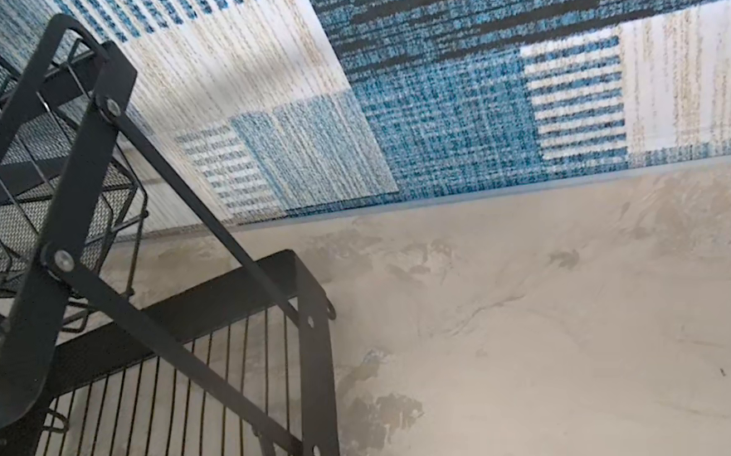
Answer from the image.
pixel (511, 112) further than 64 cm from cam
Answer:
Nope
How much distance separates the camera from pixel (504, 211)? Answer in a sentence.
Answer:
I'd say 46.4 cm.
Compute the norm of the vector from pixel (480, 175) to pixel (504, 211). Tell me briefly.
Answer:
approx 5.9 cm
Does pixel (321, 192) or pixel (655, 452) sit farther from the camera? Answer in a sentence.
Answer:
I think pixel (321, 192).
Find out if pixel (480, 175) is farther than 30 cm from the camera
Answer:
Yep
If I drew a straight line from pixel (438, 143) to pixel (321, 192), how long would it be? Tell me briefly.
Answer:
approx 13.9 cm
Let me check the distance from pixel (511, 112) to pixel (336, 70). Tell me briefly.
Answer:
Best guess: 14.6 cm.
